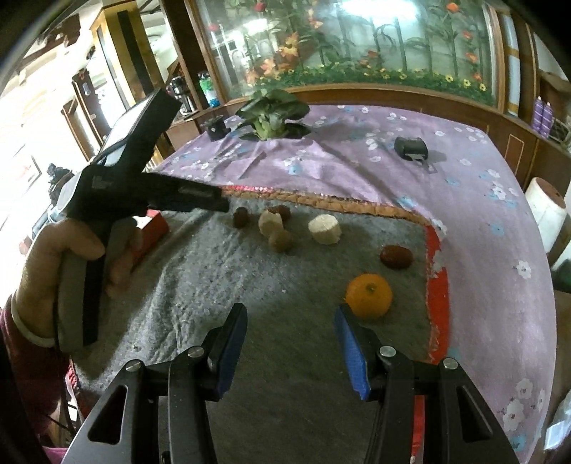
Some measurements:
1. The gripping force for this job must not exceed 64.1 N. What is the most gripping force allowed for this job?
The gripping force must not exceed 64.1 N.
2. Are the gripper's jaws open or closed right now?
They are open.
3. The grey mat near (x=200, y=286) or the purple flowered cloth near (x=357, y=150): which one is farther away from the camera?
the purple flowered cloth
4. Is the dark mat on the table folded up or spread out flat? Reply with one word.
Flat
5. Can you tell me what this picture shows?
A robot gripper's black fingers reach over a table where several small round and oval items lie on a dark grey mat, while a hand holds a black device on the left.
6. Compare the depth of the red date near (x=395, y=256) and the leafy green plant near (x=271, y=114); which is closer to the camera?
the red date
